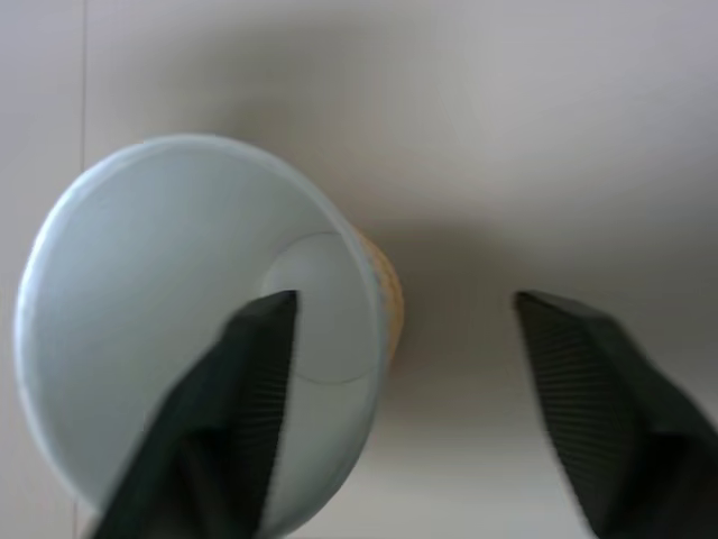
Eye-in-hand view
distance the spot at pixel x=73, y=380 to the spot at pixel x=557, y=425 (cm)	10
distance the spot at pixel x=180, y=117 to the spot at pixel x=506, y=202 (cm)	13
distance the spot at pixel x=493, y=240 to the spot at pixel x=285, y=250 (cm)	7
closer one (the spot at pixel x=493, y=240, the spot at pixel x=557, y=425)	spot at pixel x=557, y=425
closer to camera (the spot at pixel x=285, y=250 vs the spot at pixel x=73, y=380)	spot at pixel x=73, y=380
distant one of the spot at pixel x=675, y=402, the spot at pixel x=180, y=117	spot at pixel x=180, y=117
depth of the spot at pixel x=506, y=202 (cm)	14
